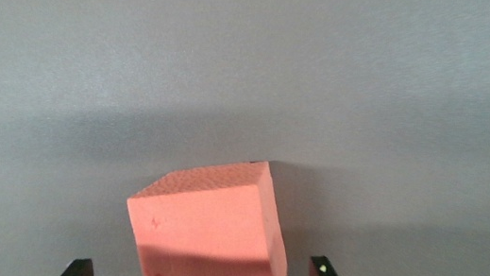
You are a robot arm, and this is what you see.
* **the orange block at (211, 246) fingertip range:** 1.6cm.
